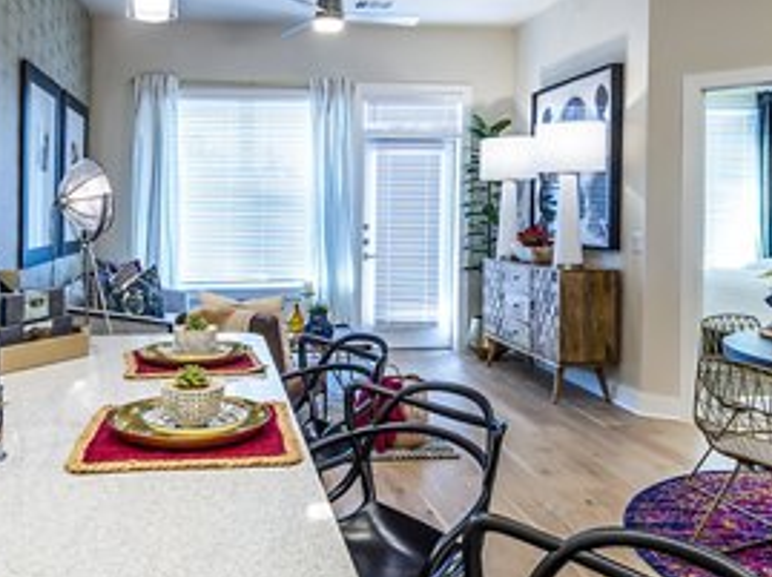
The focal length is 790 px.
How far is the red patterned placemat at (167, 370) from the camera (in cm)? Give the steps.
Endpoints: (125, 364), (261, 362)
True span: about 35.9 cm
Span in the image = sqrt((261 - 125)^2 + (364 - 362)^2) = 136 px
Depth = focal length * true span / span in the image = 790 * 35.9 / 136 = 208.5 cm
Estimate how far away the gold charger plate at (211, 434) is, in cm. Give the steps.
Endpoints: (108, 425), (268, 421)
True span: about 28.6 cm
Span in the image = sqrt((268 - 108)^2 + (425 - 421)^2) = 160 px
Depth = focal length * true span / span in the image = 790 * 28.6 / 160 = 141.2 cm
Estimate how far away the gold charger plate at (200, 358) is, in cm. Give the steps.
Endpoints: (135, 357), (251, 355)
True span: about 31.4 cm
Span in the image = sqrt((251 - 135)^2 + (357 - 355)^2) = 116 px
Depth = focal length * true span / span in the image = 790 * 31.4 / 116 = 213.8 cm
